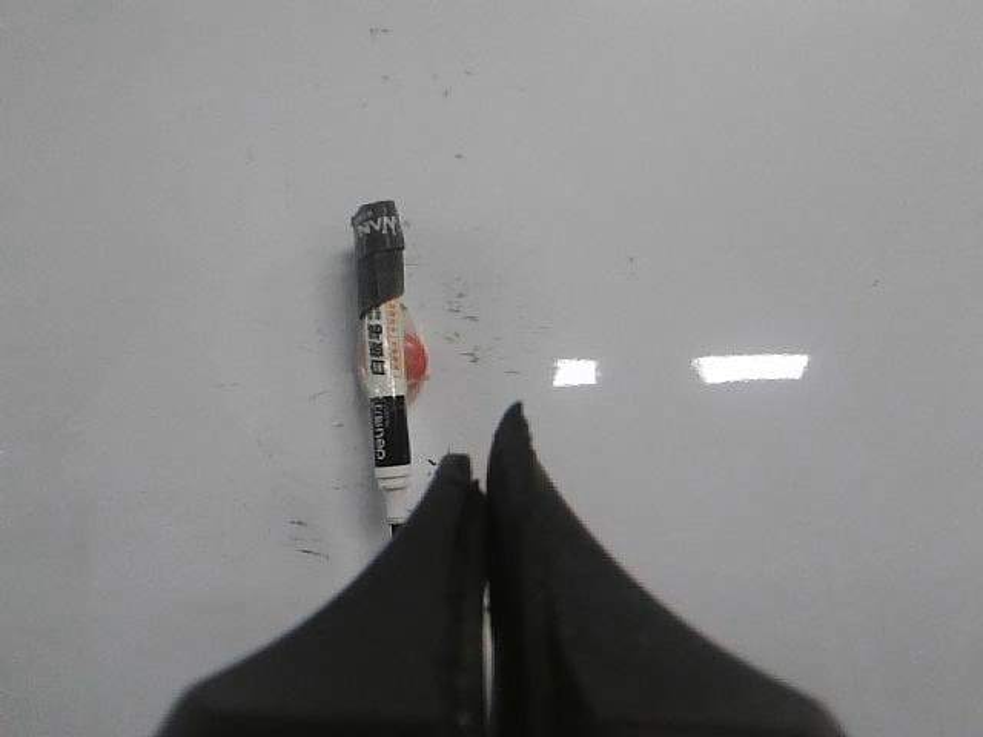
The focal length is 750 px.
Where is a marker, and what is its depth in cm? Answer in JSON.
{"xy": [377, 226], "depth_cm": 30.6}
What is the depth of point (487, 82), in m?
0.340
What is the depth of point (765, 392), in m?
0.328
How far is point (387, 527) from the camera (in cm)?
32.5
